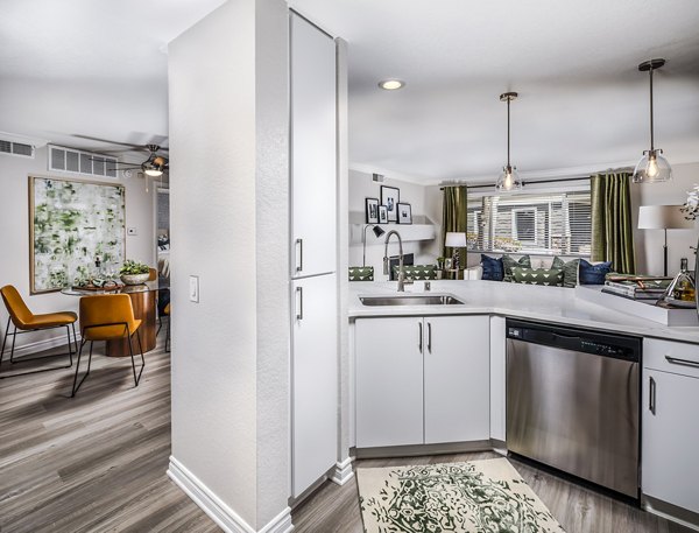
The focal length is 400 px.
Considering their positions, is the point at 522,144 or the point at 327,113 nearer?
the point at 327,113

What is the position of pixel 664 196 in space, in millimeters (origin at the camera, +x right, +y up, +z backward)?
(4665, 1035, -5871)

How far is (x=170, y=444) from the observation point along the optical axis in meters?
2.47

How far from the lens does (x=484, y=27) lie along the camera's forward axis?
6.60ft

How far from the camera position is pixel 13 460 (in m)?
2.29

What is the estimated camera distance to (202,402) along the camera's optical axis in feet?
6.23

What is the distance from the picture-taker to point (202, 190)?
1853 millimetres

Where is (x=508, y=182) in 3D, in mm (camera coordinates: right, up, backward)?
(1345, 710, -3355)

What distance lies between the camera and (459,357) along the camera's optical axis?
233cm

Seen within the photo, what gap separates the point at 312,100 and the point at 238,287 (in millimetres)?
957

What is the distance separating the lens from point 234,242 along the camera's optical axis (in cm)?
167

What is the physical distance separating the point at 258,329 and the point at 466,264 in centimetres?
692

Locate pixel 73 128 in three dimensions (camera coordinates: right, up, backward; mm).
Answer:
(-2655, 1325, -3822)

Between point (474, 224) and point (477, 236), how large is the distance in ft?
0.78

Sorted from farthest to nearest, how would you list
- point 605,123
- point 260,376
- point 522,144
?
point 522,144 > point 605,123 > point 260,376

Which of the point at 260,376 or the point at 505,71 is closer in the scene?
the point at 260,376

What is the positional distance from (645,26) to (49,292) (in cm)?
567

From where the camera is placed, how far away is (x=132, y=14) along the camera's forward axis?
1852 millimetres

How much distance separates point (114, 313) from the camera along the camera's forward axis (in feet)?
11.3

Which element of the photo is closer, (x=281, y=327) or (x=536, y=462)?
(x=281, y=327)

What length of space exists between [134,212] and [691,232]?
7.69 meters

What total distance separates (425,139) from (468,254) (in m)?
3.96

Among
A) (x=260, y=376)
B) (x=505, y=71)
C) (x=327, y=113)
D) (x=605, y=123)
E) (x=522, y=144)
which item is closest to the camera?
(x=260, y=376)
